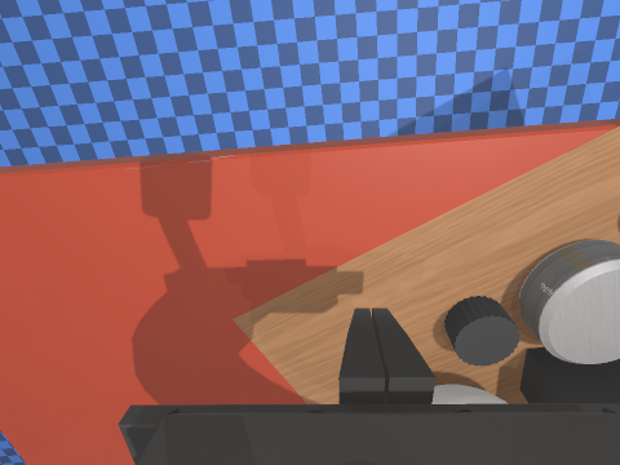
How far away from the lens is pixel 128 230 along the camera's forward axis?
23.0 centimetres

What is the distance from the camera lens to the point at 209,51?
2.480ft

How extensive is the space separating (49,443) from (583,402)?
0.45m

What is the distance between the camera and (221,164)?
20.6cm

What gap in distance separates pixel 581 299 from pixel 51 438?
0.46 metres

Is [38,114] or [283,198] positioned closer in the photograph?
[283,198]

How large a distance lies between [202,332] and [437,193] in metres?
0.20

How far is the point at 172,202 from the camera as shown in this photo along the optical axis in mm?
219

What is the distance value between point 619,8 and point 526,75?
219 mm

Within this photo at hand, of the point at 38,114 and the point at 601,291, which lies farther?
the point at 38,114

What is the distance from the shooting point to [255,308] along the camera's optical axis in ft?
0.82

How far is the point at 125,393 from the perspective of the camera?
296mm

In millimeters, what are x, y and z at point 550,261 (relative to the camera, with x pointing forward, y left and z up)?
(203, -164, -20)

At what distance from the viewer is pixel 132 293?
0.25 metres

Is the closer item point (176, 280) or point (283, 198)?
point (283, 198)

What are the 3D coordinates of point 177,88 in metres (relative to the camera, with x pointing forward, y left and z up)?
(0.795, 0.306, 0.339)

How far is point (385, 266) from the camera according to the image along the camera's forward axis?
22.6cm

